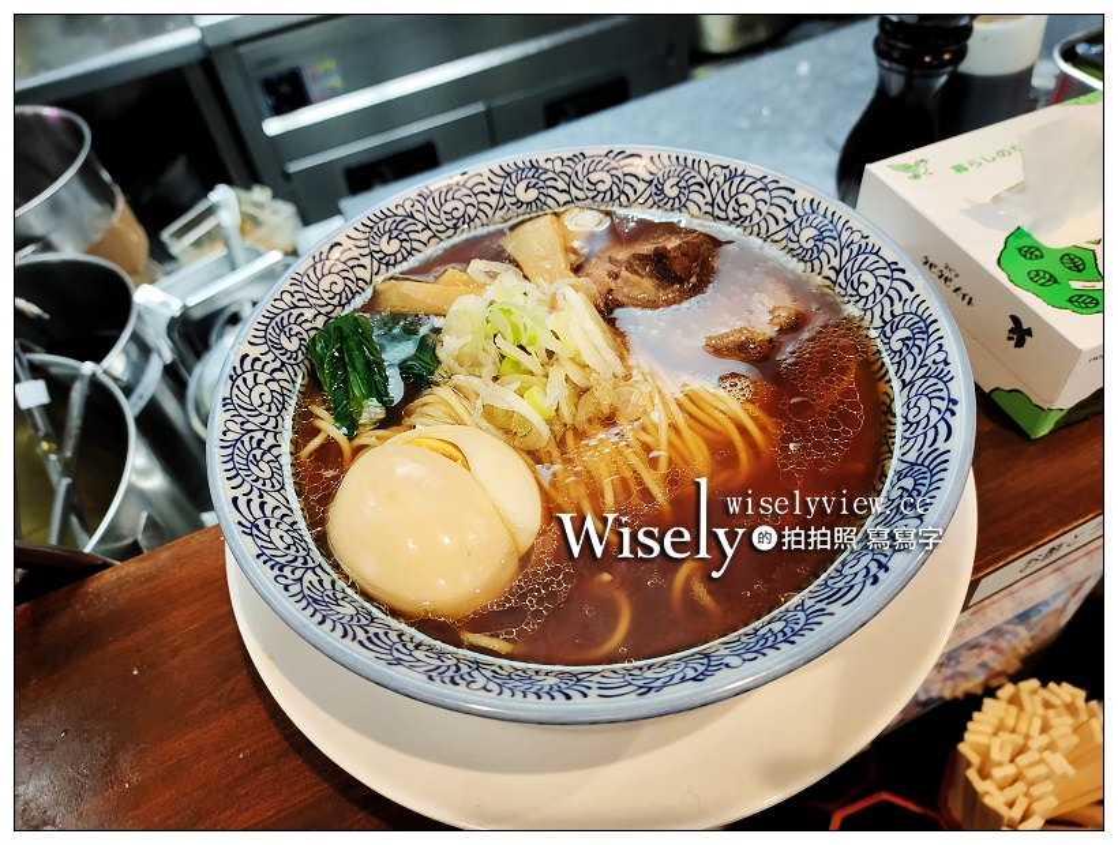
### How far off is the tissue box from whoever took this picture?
about 33.8 cm

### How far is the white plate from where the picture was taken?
about 28.9 cm

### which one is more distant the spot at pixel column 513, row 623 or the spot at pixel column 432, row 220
the spot at pixel column 432, row 220

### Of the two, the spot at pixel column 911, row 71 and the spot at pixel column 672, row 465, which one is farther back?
the spot at pixel column 911, row 71

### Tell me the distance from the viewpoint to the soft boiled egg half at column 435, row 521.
about 29.9 cm

